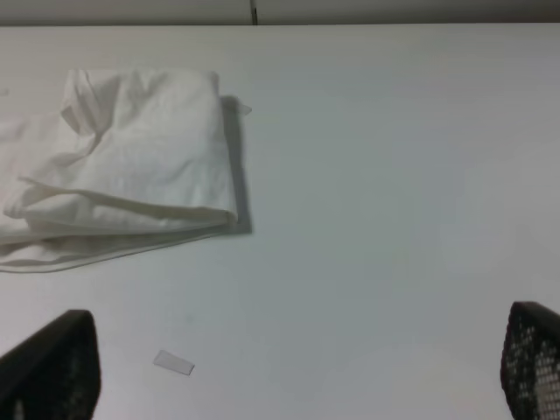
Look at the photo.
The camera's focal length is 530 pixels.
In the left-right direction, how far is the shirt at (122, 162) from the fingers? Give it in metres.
0.138 to the left

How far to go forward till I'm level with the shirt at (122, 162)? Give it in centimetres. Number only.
34.4

